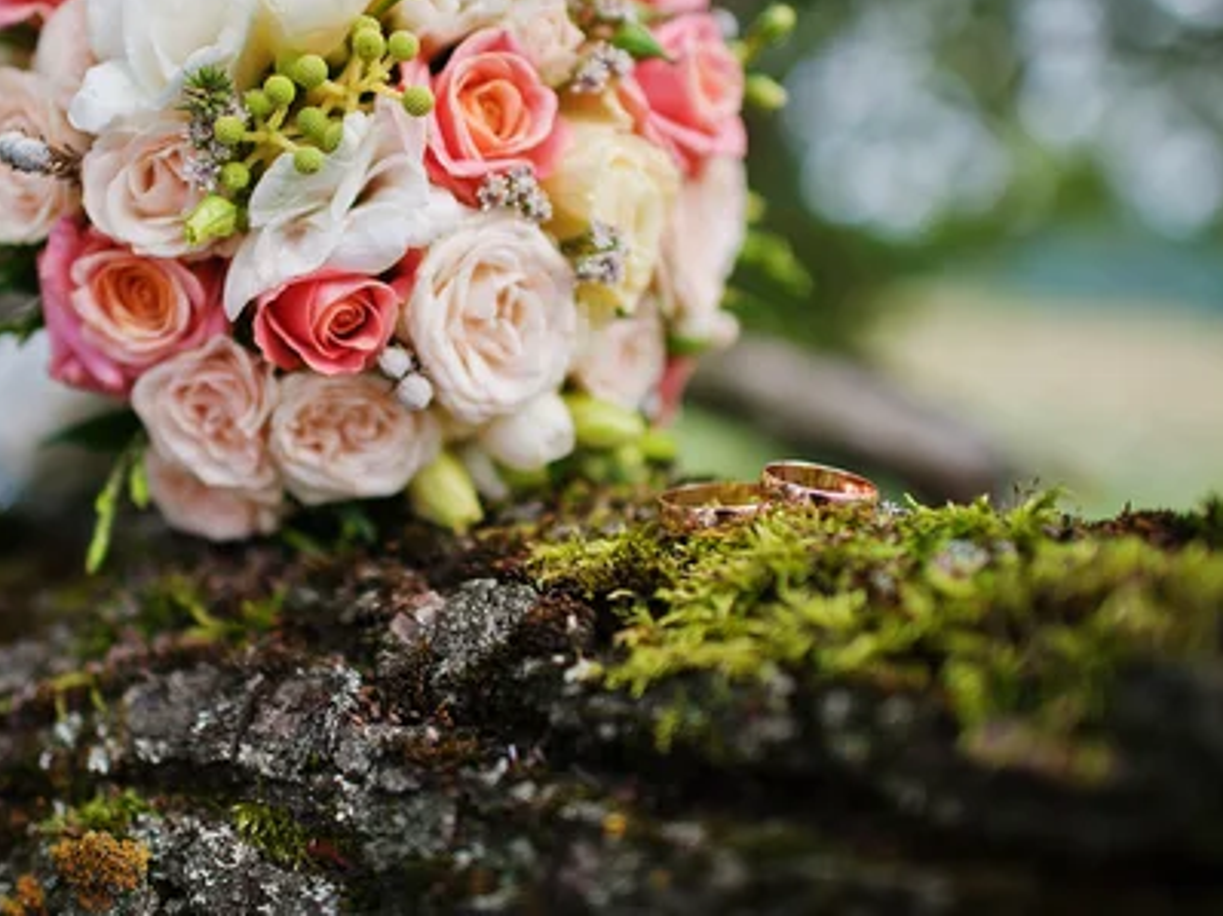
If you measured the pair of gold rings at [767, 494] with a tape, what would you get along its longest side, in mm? 46 millimetres.
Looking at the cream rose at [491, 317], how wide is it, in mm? 47 millimetres.
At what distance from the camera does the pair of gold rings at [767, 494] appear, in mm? 406 millimetres.
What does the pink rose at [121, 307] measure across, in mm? 42 millimetres.
